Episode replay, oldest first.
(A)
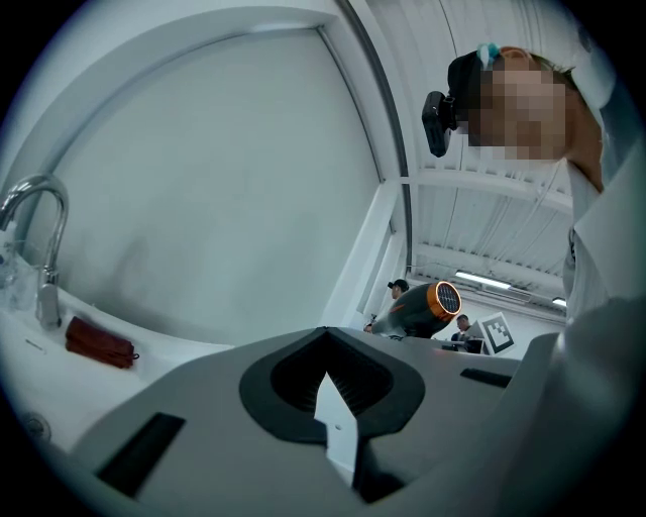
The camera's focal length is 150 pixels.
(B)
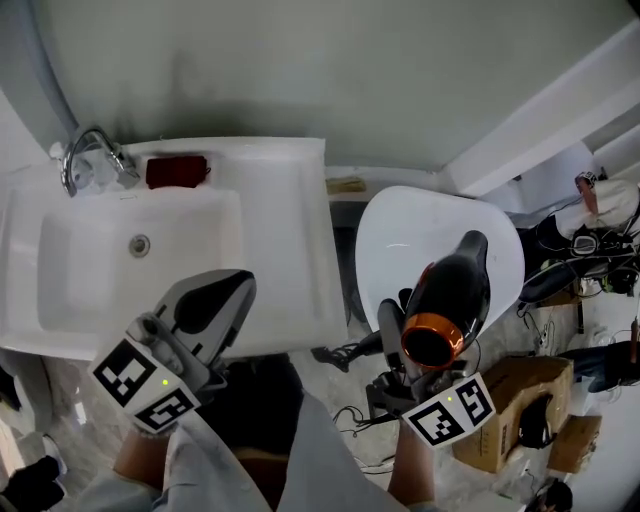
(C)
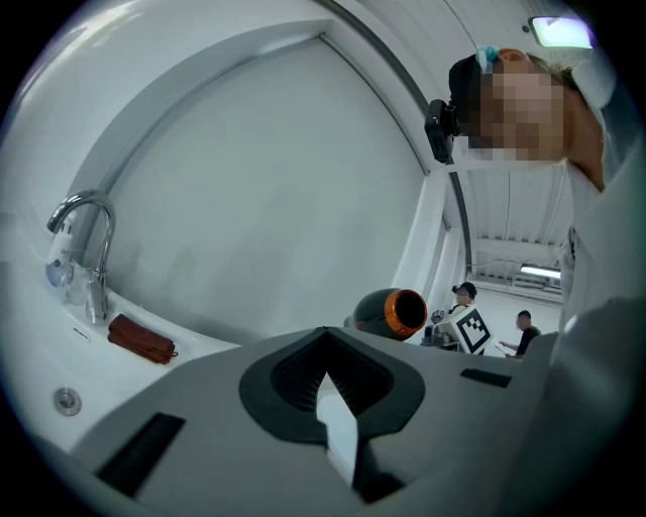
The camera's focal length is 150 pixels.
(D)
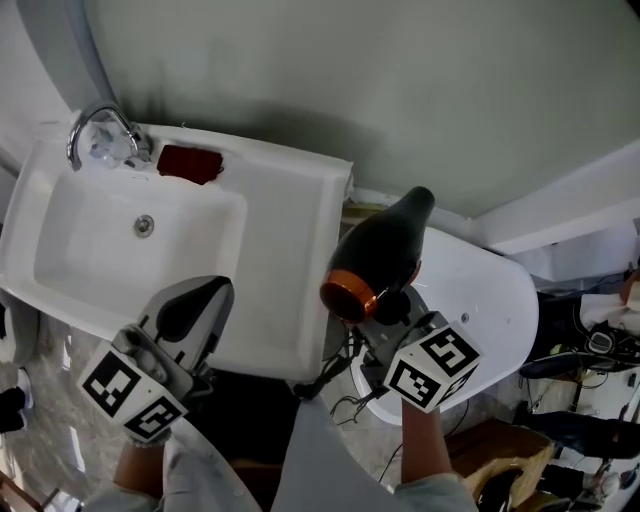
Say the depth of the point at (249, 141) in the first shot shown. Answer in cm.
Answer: 47.4
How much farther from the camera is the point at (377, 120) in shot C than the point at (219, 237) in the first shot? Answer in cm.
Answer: 39.3
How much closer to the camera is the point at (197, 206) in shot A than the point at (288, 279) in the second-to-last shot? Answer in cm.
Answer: 21.8
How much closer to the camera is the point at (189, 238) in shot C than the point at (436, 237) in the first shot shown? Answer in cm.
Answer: 213.7
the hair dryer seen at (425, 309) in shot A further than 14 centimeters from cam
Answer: yes
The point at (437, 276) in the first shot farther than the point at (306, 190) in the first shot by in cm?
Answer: 282.6
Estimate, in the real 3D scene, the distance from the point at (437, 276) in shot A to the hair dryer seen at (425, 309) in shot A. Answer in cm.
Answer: 456.8
